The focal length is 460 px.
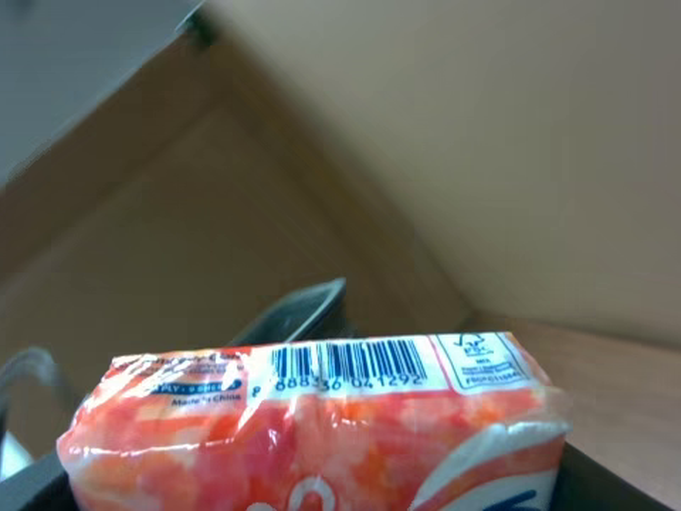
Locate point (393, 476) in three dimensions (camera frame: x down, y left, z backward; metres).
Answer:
(0.029, -0.007, -0.061)

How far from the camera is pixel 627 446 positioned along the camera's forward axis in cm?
45.2

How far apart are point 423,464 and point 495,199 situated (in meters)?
0.583

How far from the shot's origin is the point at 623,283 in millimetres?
517

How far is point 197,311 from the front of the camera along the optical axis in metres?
0.828

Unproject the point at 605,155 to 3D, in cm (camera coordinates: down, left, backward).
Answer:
(-8.8, -23.1, -41.1)

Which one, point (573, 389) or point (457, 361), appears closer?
point (457, 361)

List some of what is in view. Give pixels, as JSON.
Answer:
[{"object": "orange-and-white plastic packet", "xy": [311, 425]}]

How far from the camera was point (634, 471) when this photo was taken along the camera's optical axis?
1.396 feet

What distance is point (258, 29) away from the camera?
0.805 meters

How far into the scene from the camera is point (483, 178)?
23.32 inches

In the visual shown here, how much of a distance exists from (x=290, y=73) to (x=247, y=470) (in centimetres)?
84.9

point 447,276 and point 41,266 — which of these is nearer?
point 41,266

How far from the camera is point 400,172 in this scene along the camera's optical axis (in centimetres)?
77.5

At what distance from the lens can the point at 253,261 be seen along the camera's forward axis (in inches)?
33.42

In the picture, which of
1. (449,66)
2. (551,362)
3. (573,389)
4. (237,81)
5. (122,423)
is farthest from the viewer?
(237,81)

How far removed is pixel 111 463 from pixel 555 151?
480mm

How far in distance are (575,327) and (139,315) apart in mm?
704
